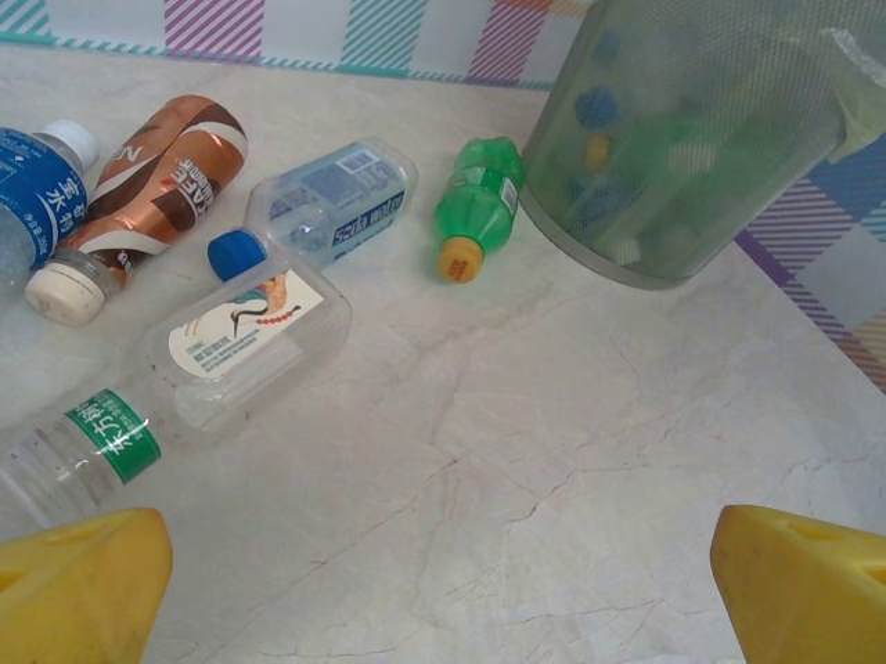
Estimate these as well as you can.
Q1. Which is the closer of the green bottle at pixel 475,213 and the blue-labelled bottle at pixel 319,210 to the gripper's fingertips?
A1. blue-labelled bottle

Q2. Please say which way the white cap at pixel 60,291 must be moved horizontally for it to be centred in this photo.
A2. right

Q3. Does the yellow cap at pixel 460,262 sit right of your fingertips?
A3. yep

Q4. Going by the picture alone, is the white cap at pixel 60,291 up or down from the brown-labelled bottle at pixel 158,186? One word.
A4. down

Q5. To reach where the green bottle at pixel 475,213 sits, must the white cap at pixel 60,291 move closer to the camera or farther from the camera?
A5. farther

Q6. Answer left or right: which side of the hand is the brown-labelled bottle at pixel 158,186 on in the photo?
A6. left

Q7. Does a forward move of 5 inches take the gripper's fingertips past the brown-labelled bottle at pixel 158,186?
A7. nope

